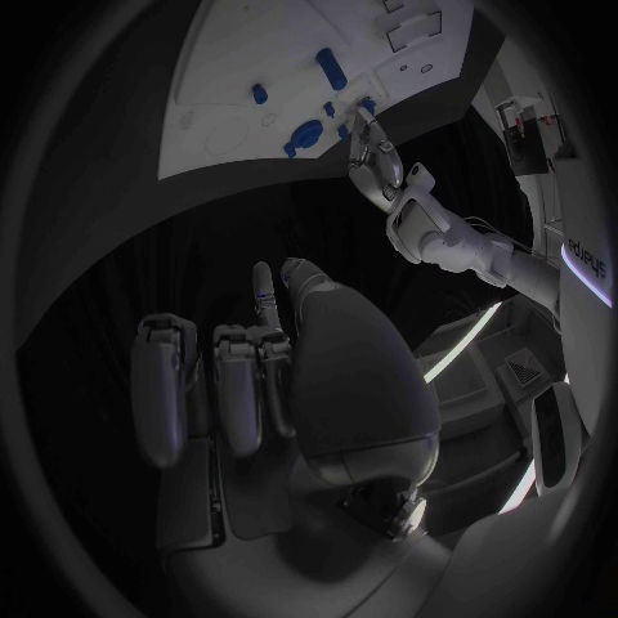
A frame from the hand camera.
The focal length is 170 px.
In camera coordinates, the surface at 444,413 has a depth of 168.4 centimetres.
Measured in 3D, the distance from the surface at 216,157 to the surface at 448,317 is 164.4 centimetres.
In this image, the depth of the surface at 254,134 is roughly 20.7 centimetres.
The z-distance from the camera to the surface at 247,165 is 28.7 centimetres.
